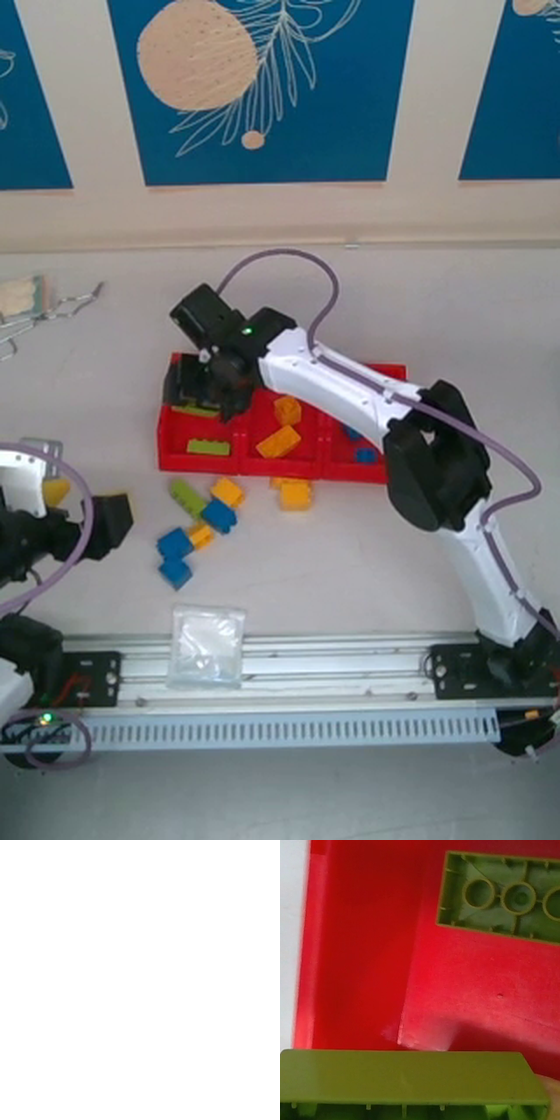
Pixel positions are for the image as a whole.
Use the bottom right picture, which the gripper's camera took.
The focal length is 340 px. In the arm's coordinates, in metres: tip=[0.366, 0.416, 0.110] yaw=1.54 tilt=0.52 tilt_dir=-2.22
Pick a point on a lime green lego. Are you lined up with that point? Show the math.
Lime green lego: at (404, 1110)
Spot straight below the gripper: (403, 1093)
Gap right in the picture ≈ 0.008 m
Gap up in the picture ≈ 0.007 m (measured parallel to the ground, though from here the point appears below the landing spot)
Picture right, in the arm's axes = (cos(yaw), sin(yaw)) = (cos(1.54), sin(1.54)) = (0.031, 1.000)
Picture up, in the arm's axes = (-sin(yaw), cos(yaw)) = (-1.000, 0.031)
Move = gap right * picture right + gap up * picture up = 0.008 * (0.031, 1.000) + 0.007 * (-1.000, 0.031) = (-0.007, 0.008) m
New position = tip + move = (0.366, 0.416) + (-0.007, 0.008) = (0.359, 0.424) m
Distance to move = sqrt((-0.007)^2 + 0.008^2) = 0.011 m
Lined up (within 0.02 m)? 0.011 < 0.02, so yes
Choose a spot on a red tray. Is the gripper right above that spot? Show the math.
Red tray: at (356, 939)
Spot straight below the gripper: (403, 1093)
Gap right in the picture ≈ -0.034 m
Gap up in the picture ≈ 0.040 m
Picture right, in the arm's axes = (cos(yaw), sin(yaw)) = (cos(1.54), sin(1.54)) = (0.031, 1.000)
Picture up, in the arm's axes = (-sin(yaw), cos(yaw)) = (-1.000, 0.031)
Move = gap right * picture right + gap up * picture up = -0.034 * (0.031, 1.000) + 0.040 * (-1.000, 0.031) = (-0.041, -0.033) m
New position = tip + move = (0.366, 0.416) + (-0.041, -0.033) = (0.325, 0.383) m
Distance to move = sqrt((-0.041)^2 + (-0.033)^2) = 0.053 m
Lined up (within 0.02 m)? 0.053 >= 0.02, so no
